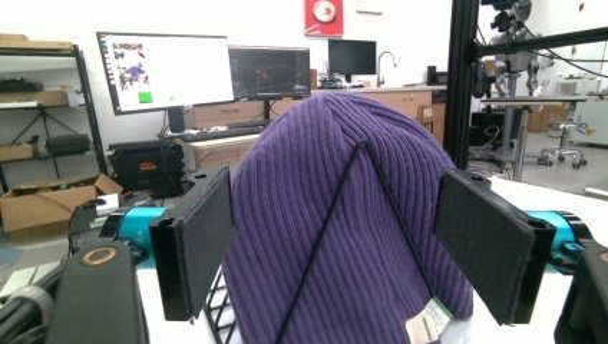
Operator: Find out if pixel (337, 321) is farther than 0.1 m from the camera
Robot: yep
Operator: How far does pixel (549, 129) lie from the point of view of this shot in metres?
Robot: ~3.78 m
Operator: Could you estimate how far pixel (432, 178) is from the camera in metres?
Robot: ~0.23 m
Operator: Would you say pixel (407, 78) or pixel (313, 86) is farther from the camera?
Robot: pixel (407, 78)
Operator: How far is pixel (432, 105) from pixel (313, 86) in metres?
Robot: ~1.30 m
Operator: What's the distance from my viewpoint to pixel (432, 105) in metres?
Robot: ~3.22 m
